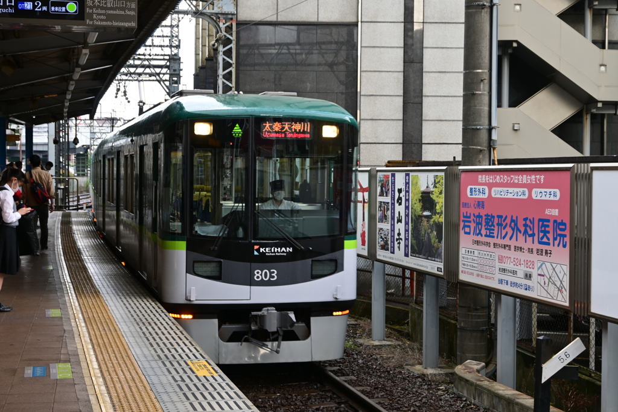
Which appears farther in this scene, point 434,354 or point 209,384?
point 434,354

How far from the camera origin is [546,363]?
171 inches

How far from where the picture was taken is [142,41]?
1259 cm

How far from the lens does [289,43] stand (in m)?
19.0

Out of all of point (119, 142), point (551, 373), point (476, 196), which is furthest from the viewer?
point (119, 142)

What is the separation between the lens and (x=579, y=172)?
19.0ft

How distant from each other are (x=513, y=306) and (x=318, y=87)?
12829 mm

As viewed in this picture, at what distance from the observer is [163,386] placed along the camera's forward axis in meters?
4.83

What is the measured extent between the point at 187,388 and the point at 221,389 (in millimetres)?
215

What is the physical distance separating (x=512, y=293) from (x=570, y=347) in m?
2.38

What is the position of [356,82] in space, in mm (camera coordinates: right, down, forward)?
(1245, -3194, 19109)

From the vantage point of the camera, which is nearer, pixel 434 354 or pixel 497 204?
pixel 497 204

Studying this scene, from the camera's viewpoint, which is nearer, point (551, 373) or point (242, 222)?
point (551, 373)

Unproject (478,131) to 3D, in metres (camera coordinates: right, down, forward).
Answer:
(1.81, -0.79, 7.85)

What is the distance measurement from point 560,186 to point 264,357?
341 centimetres

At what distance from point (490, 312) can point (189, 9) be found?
13350 mm

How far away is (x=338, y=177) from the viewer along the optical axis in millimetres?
7680

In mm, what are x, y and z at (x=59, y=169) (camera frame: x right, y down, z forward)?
(-10305, -1520, 30422)

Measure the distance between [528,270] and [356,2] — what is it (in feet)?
45.3

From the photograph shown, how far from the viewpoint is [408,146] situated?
62.7ft

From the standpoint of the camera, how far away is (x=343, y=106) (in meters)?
19.2

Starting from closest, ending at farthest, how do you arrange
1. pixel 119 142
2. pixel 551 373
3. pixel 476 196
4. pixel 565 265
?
pixel 551 373, pixel 565 265, pixel 476 196, pixel 119 142

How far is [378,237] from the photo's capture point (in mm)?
9641
